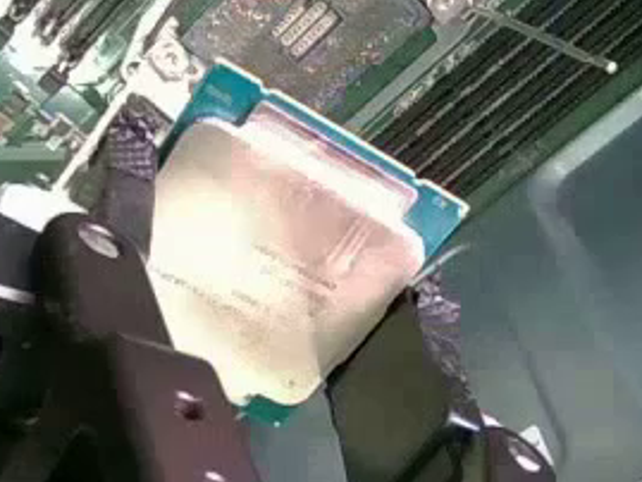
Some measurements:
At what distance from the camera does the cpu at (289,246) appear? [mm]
144
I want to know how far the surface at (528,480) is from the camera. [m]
0.12
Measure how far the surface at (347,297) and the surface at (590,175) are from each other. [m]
0.20
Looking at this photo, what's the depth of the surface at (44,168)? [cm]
32
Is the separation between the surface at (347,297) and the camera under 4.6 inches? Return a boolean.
false
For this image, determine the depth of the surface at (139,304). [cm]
10
